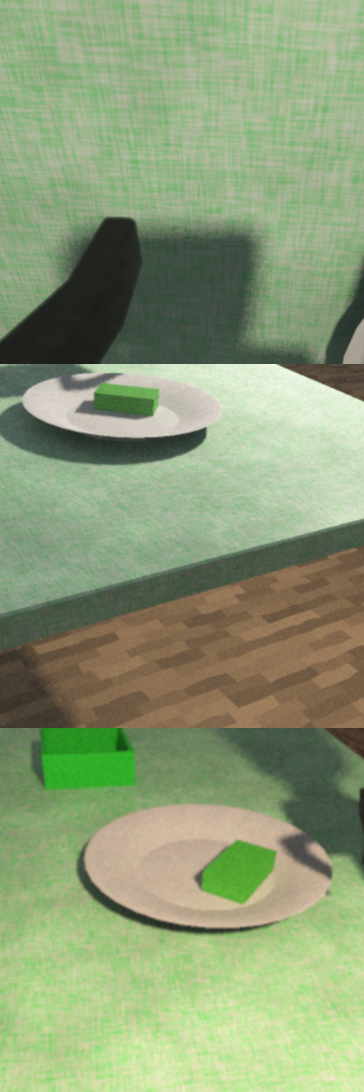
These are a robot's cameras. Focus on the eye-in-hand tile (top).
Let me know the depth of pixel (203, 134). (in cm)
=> About 16.3 centimeters
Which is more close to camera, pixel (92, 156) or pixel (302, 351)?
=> Pixel (92, 156)
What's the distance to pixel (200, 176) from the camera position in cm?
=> About 17.4 centimeters
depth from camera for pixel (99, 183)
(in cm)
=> About 18.4 centimeters
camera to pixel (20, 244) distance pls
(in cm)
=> About 21.0 centimeters
